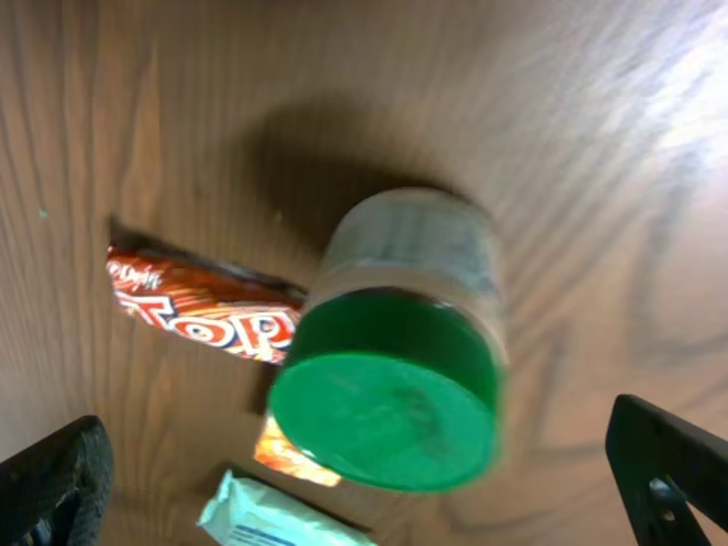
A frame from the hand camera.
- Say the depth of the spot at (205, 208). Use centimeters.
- I'd say 20.9 centimetres.
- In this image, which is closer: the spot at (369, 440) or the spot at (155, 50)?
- The spot at (369, 440) is the nearer one.
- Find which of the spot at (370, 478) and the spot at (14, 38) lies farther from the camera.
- the spot at (14, 38)
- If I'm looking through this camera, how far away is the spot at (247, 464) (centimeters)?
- Looks like 34.9 centimetres.
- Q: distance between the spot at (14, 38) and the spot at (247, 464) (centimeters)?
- It's about 28.7 centimetres.
